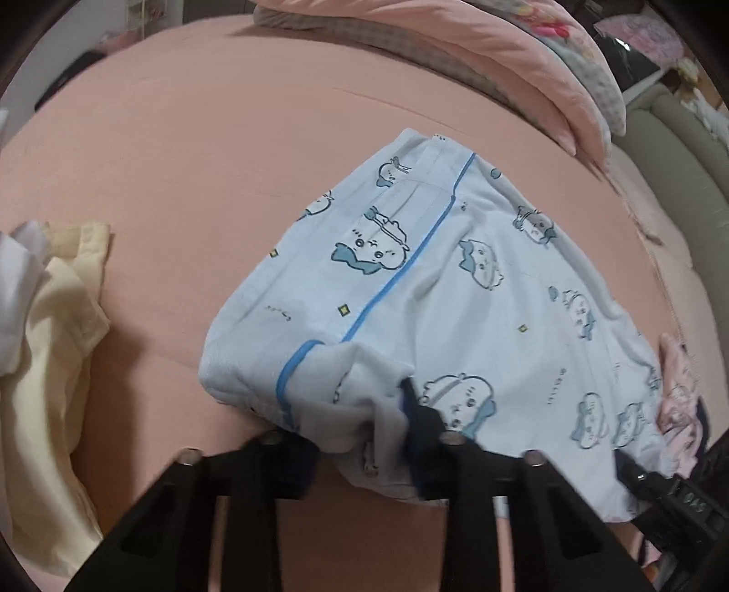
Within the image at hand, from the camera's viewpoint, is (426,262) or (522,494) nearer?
(522,494)

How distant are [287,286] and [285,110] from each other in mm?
167

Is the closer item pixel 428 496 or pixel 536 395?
pixel 428 496

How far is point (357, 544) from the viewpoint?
8.1cm

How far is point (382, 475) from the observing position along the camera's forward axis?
0.286 feet

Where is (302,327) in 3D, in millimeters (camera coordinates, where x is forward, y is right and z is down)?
(107, -23, 6)

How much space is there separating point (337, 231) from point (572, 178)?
41.9 cm

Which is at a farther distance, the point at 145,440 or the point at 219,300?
the point at 219,300

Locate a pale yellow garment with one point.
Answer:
(55,346)

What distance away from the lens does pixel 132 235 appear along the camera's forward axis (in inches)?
4.13

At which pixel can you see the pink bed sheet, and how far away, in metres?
(205,160), 0.137 metres

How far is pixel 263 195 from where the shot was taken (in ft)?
0.442

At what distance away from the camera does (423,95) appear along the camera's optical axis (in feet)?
0.873

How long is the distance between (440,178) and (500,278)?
8.2cm

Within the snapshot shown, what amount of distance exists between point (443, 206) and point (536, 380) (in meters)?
0.116

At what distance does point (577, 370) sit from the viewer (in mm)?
134

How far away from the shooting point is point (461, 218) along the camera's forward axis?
0.525 ft

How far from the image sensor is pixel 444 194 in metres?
0.167

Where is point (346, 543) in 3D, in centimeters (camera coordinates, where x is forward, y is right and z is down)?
(8.0, -0.6, 9.0)
